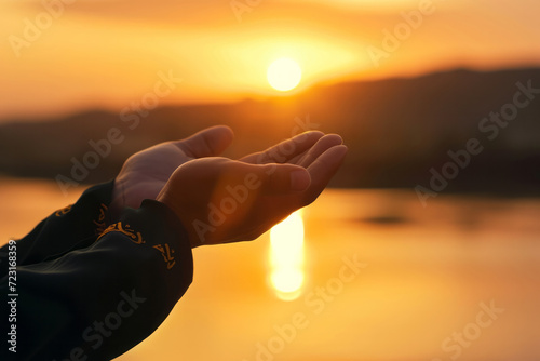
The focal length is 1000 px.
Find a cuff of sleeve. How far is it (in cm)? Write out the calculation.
Location: (166, 239)
Opposite edges: (145, 199), (190, 282)
Span in the image = √((190 − 145)² + (282 − 199)²) = 94 px
Real span ≈ 8.5 cm
Distance from the camera = focal length × real span ÷ span in the image = 1000 × 8.5 ÷ 94 = 90.4 cm
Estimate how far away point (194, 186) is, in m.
0.946
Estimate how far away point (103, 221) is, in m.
1.062
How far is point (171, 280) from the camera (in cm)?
87.7
